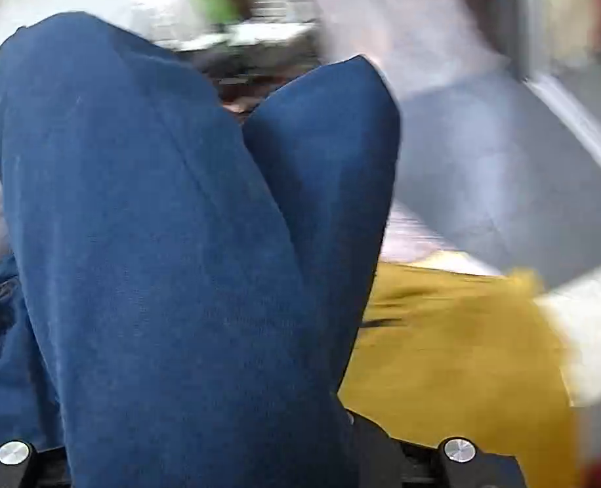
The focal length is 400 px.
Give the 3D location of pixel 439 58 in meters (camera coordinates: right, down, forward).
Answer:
(0.753, -0.942, 1.830)

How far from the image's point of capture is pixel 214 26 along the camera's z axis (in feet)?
2.497

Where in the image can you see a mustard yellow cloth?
(464, 371)

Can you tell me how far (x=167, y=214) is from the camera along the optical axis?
0.076 m

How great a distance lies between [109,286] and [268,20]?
761 millimetres

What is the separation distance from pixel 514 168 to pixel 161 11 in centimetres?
124.5

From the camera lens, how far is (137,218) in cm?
7.6

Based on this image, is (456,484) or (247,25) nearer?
(456,484)

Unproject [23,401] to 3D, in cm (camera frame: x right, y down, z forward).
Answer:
(-12.5, 7.6, 14.3)

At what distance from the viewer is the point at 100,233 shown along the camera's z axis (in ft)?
0.248

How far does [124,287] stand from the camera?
0.070 m

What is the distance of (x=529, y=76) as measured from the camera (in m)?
1.438

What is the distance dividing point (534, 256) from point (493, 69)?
40.25 inches

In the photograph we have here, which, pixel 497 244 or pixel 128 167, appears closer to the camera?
pixel 128 167

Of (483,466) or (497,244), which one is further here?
(497,244)

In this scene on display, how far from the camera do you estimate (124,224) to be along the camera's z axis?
7.6cm

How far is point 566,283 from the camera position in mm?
1021
